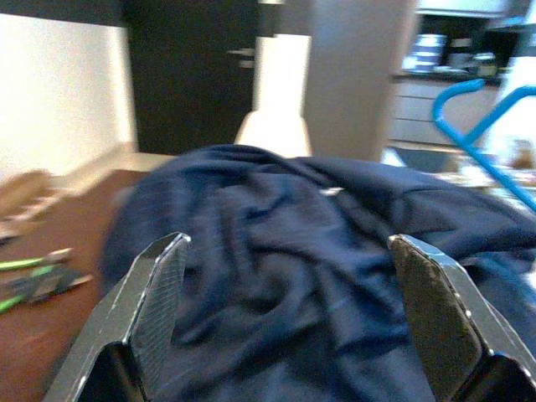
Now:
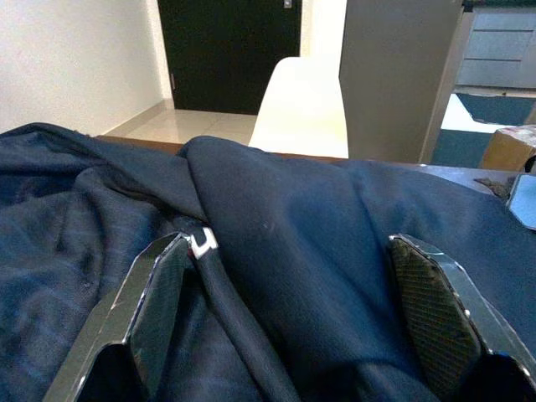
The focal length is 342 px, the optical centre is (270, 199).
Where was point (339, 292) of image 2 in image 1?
[365, 215]
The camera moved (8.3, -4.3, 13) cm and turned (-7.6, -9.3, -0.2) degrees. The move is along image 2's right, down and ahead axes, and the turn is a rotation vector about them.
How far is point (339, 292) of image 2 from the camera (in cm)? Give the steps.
Same point in image 1: (365, 215)
Lens distortion: small
Corrected for the turn = (365, 215) rotated by (7.6, 9.3, 0.2) degrees = (429, 169)
Shift in y = 169 - 292 = -123 px
Pixels from centre = 169 - 199 = -30 px
Depth = (focal length * move down - pixels from centre * move ahead) / shift = (342 * (-4.3) - (-30) * 13) / (-123) = (-1470.6 - (-390)) / (-123) = -1080.6 / (-123) = 8.8 cm
